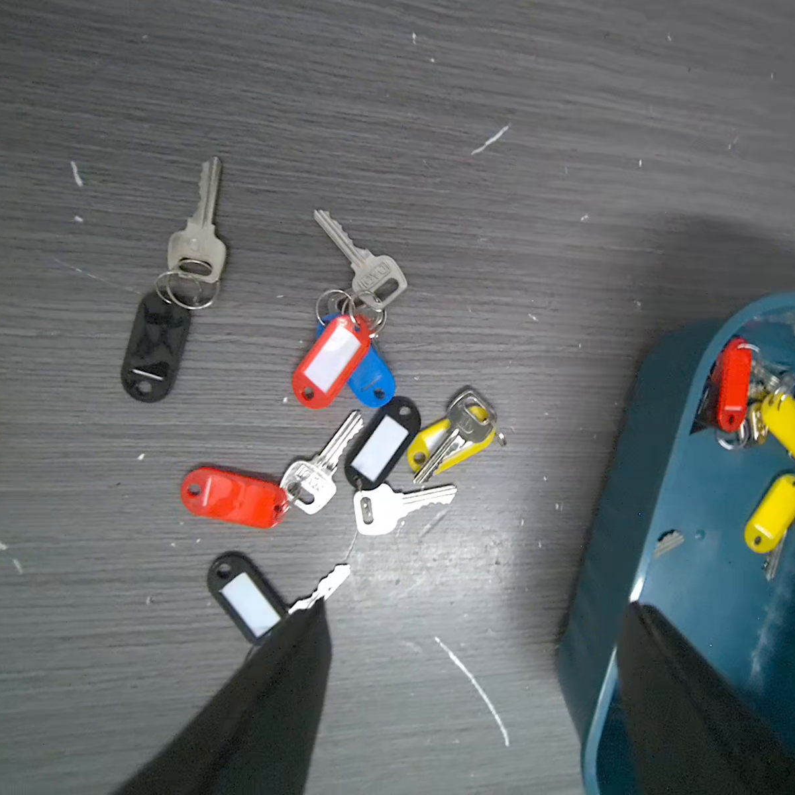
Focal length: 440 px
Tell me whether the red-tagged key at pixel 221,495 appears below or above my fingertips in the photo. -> above
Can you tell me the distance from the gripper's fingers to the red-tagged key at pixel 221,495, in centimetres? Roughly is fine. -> roughly 16 centimetres
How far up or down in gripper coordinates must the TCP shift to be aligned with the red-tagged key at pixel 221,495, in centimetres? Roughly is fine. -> 5 centimetres down
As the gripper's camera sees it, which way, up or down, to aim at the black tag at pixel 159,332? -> up
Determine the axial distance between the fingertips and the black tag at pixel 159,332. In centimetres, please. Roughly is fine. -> roughly 13 centimetres
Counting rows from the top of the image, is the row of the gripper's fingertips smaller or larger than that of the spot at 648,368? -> larger
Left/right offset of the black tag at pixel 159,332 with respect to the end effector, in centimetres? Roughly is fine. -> 14 centimetres left
